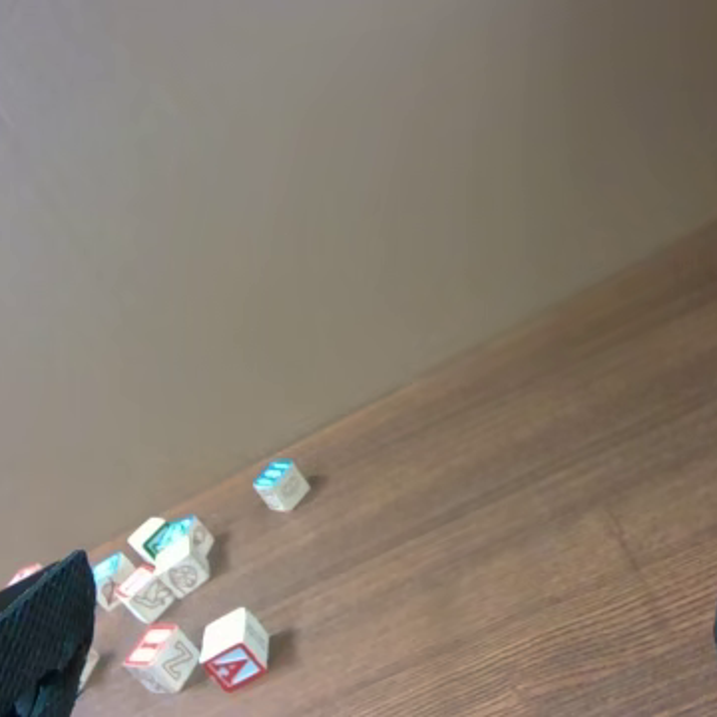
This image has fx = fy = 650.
Q: How far across, left or right, is the red-faced cube at (238, 640) from the jaws?
A: Left: 100 millimeters
Q: Based on the wrist camera, what up or down move of the end effector aligns it with the red-faced cube at (238, 640)?
A: Down: 237 millimeters
Q: Report the distance the red-faced cube at (238, 640) lies ahead of the fingertips along the gripper's heading.
A: ~202 millimeters
